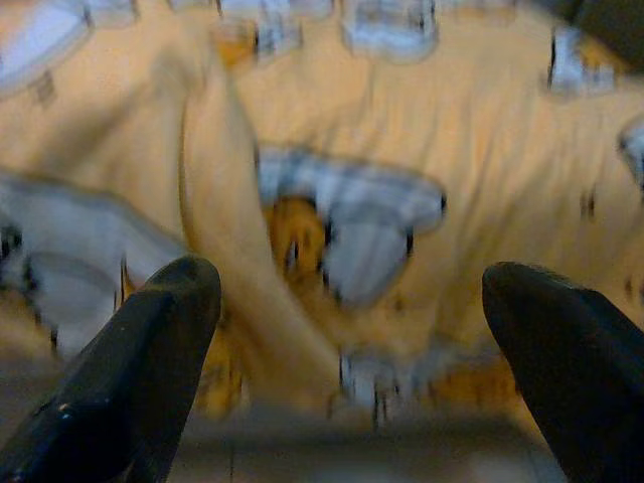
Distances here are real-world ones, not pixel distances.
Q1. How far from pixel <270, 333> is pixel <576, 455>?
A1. Around 30.8 cm, point to point.

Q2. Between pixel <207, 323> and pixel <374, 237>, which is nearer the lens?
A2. Closer: pixel <207, 323>

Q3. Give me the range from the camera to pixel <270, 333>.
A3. It's about 36.3 cm away.

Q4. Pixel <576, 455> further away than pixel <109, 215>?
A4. No

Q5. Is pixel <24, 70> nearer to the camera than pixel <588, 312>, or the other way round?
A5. Pixel <588, 312>.

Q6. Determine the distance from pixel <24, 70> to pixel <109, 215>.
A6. Around 15.8 cm, point to point.

